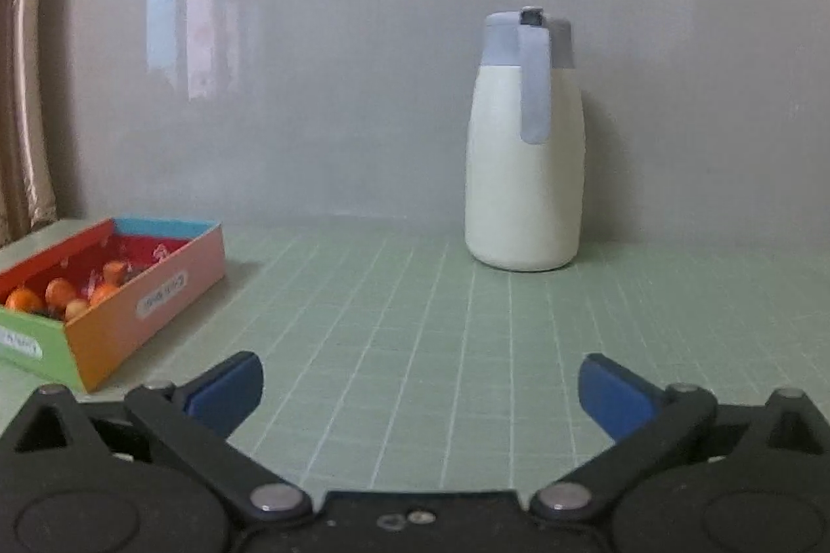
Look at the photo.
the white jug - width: 12.2 cm.
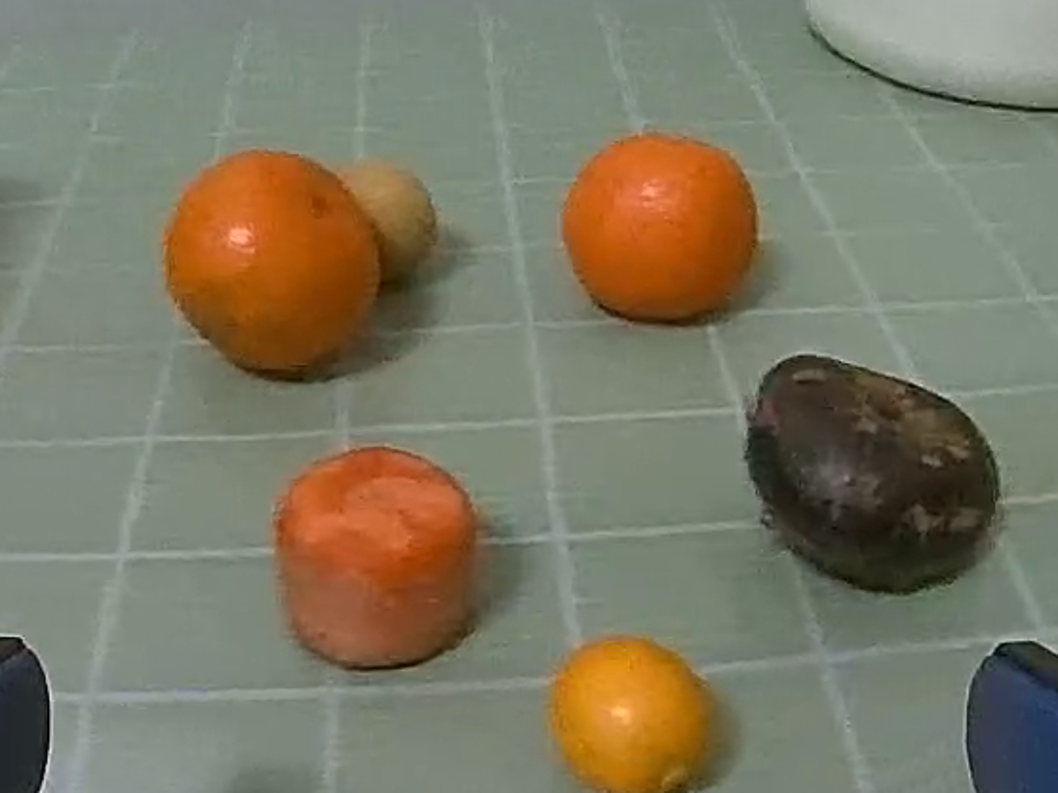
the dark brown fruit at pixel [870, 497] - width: 4.1 cm.
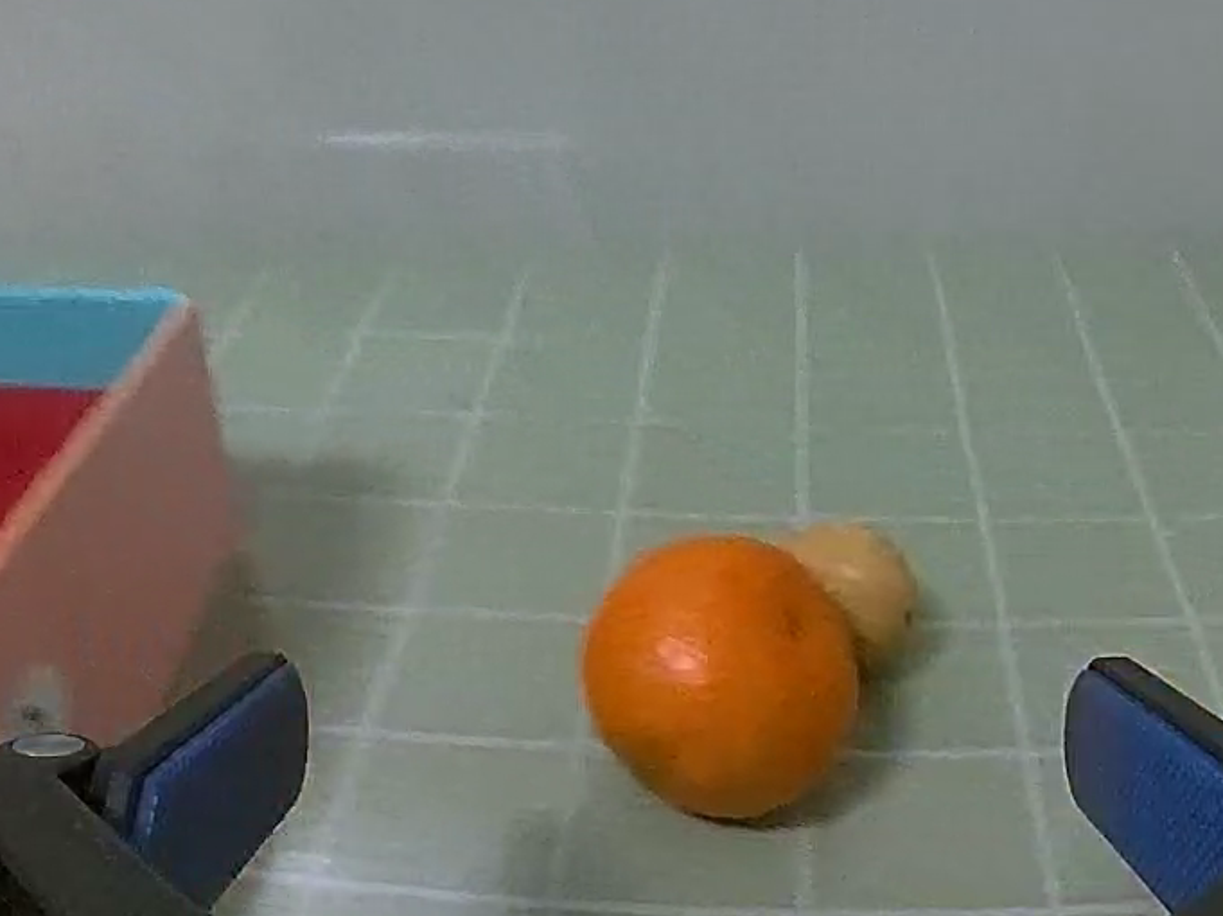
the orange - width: 4.2 cm.
